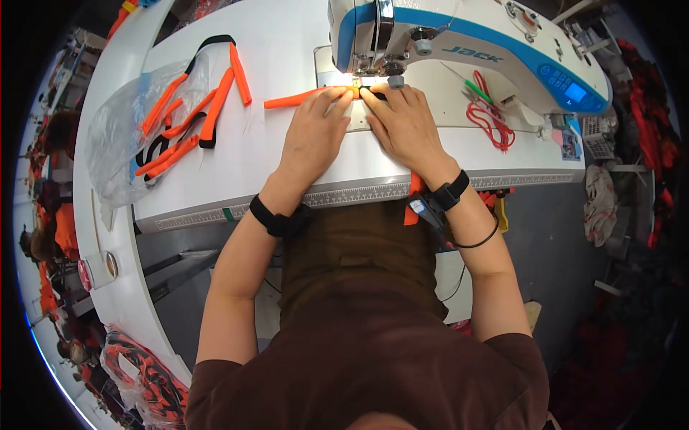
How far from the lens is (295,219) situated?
331 millimetres

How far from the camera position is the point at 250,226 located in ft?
0.958

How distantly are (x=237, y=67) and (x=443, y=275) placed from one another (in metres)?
0.781

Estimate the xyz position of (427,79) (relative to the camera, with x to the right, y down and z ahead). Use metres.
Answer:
(0.132, -0.251, 0.324)

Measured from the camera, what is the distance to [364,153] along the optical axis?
0.344 metres

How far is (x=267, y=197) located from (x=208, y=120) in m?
0.190

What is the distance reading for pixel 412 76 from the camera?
0.325 metres

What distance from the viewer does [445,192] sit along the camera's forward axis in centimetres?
30.6

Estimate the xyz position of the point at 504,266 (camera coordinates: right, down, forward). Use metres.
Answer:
(0.241, 0.076, 0.292)

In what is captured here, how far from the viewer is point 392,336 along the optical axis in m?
0.238

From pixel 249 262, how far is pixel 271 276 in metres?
0.401

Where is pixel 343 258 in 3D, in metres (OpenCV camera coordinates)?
(-0.024, 0.091, 0.512)

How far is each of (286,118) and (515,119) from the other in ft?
1.474

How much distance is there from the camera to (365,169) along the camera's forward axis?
0.349 metres

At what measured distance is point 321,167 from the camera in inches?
12.32

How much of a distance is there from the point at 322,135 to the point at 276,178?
3.47 inches

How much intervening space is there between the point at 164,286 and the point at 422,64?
98.7cm

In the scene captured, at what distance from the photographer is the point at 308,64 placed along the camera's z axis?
31.6 cm
